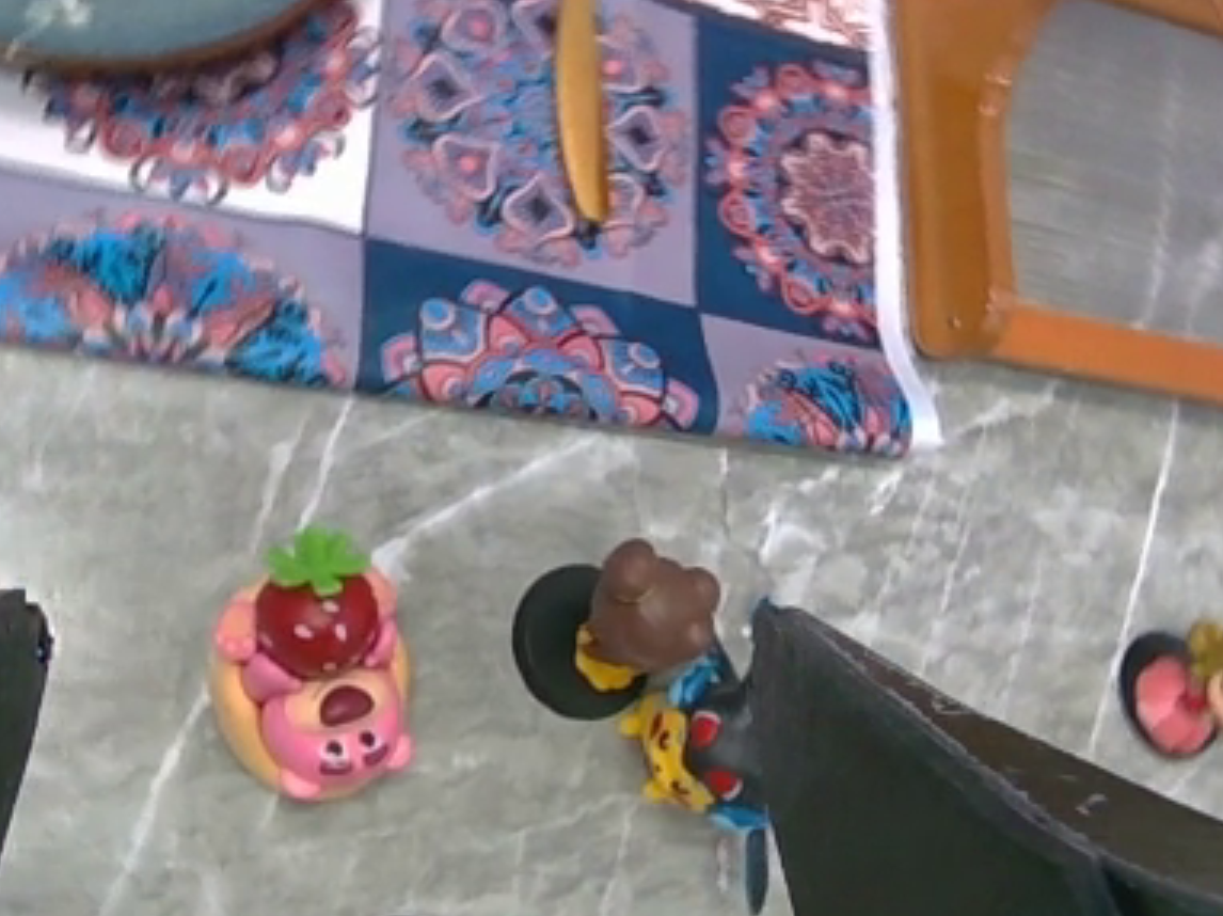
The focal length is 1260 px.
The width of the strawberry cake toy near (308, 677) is 5.1 centimetres.
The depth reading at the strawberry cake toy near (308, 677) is 31.5 centimetres.
